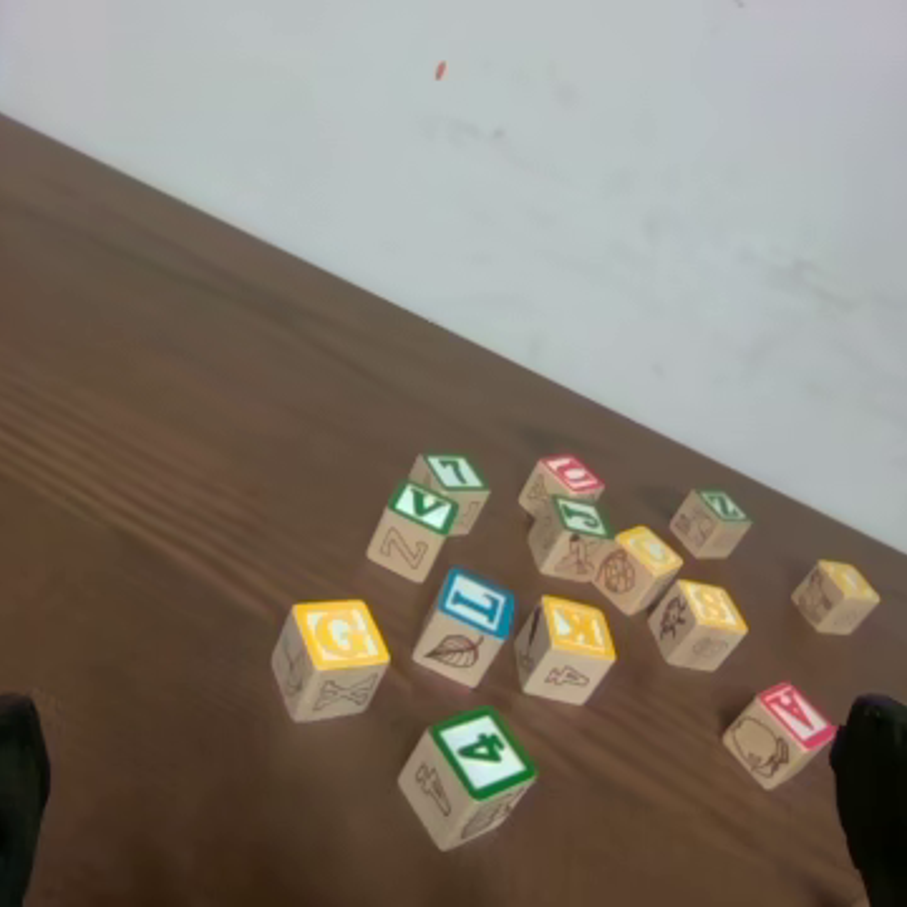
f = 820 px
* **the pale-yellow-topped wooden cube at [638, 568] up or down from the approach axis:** down
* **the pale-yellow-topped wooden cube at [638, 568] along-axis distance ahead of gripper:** 27 cm
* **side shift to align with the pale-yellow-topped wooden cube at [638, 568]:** 10 cm to the right
